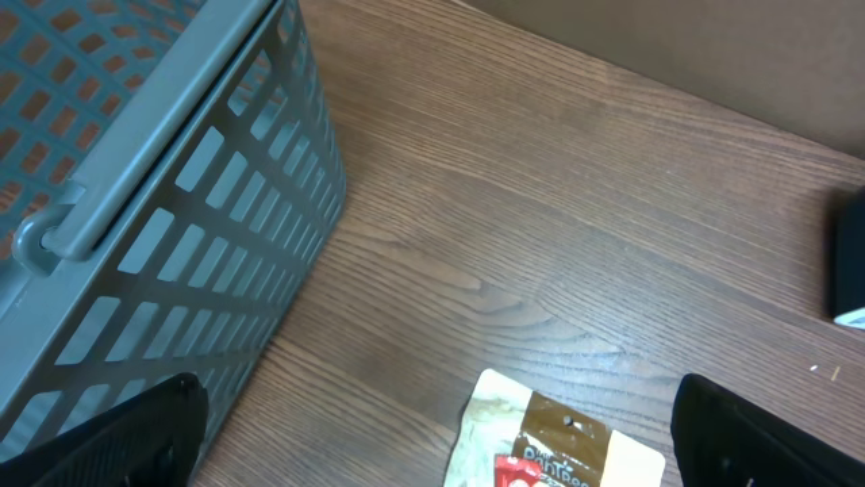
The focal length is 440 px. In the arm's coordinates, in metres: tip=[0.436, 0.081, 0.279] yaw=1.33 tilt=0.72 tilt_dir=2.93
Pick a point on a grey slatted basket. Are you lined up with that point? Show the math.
Grey slatted basket: at (166, 249)
Spot straight below the gripper: (440, 374)
Error right in the image ≈ -0.108 m
Error up in the image ≈ 0.051 m
Image right, in the arm's axes = (cos(yaw), sin(yaw)) = (cos(1.33), sin(1.33)) = (0.238, 0.971)
Image up, in the arm's axes = (-sin(yaw), cos(yaw)) = (-0.971, 0.238)
Move = error right × image right + error up × image up = -0.108 × (0.238, 0.971) + 0.051 × (-0.971, 0.238) = (-0.075, -0.093) m
Target = tip + move = (0.436, 0.081) + (-0.075, -0.093) = (0.361, -0.012) m
Length of the move = √((-0.075)² + (-0.093)²) = 0.119 m
Lined up (within 0.02 m)? 0.119 ≥ 0.02, so no
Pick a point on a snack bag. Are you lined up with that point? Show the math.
Snack bag: at (530, 444)
Spot straight below the gripper: (440, 374)
Error right in the image ≈ 0.071 m
Error up in the image ≈ -0.051 m
Image right, in the arm's axes = (cos(yaw), sin(yaw)) = (cos(1.33), sin(1.33)) = (0.238, 0.971)
Image up, in the arm's axes = (-sin(yaw), cos(yaw)) = (-0.971, 0.238)
Move = error right × image right + error up × image up = 0.071 × (0.238, 0.971) + (-0.051) × (-0.971, 0.238) = (0.066, 0.057) m
Target = tip + move = (0.436, 0.081) + (0.066, 0.057) = (0.502, 0.138) m
Length of the move = √(0.066² + 0.057²) = 0.087 m
Lined up (within 0.02 m)? 0.087 ≥ 0.02, so no
